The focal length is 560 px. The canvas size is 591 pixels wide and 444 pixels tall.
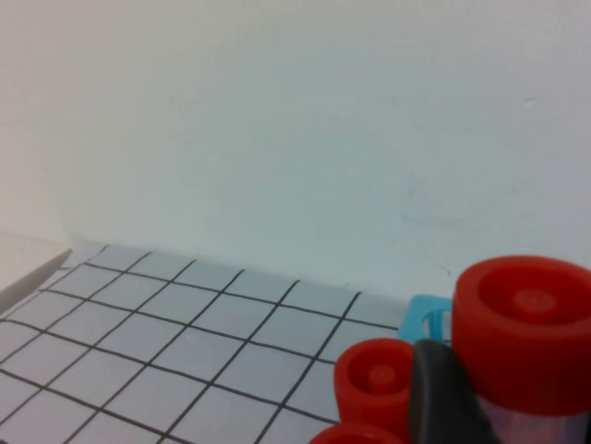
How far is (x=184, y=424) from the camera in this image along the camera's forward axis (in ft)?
1.01

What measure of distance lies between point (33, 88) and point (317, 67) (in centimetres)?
25.8

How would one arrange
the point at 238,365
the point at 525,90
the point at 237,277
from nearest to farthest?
the point at 525,90
the point at 238,365
the point at 237,277

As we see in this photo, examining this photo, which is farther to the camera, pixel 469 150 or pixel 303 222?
pixel 303 222

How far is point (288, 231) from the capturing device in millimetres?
397

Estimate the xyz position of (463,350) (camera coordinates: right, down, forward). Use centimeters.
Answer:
(3.3, 2.3, 10.7)

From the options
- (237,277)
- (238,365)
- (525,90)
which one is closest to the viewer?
(525,90)

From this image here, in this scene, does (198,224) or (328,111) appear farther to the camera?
(198,224)

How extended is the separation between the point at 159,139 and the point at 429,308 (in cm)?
23.4

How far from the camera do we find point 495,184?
0.30 meters

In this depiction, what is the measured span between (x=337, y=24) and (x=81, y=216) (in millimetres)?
318

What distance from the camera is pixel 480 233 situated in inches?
12.70

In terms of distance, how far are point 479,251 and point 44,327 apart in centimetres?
30.8

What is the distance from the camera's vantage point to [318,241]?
38.8 cm

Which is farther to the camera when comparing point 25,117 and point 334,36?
point 25,117

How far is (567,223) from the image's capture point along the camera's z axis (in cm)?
29.5

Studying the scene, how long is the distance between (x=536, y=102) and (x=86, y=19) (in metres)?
0.29

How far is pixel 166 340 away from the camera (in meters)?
0.38

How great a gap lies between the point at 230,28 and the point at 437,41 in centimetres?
12.4

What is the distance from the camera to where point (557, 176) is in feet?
0.94

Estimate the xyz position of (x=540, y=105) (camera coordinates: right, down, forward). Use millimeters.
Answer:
(122, -60, 273)

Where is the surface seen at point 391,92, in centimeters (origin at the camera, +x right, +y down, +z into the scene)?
(5.6, -7.5, 30.6)

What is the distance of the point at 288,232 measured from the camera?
0.40 meters
